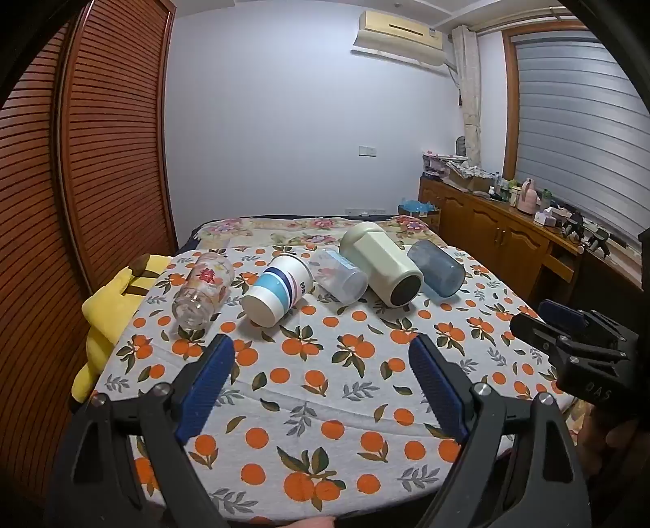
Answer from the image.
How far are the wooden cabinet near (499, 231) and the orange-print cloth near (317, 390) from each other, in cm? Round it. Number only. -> 168
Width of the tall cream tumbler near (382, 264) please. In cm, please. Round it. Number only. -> 7
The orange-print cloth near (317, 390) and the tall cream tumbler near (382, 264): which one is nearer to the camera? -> orange-print cloth
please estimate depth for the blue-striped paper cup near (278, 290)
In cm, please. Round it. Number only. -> 30
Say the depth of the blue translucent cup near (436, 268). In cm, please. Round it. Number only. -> 38
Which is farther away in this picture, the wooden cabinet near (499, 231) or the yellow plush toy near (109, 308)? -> wooden cabinet
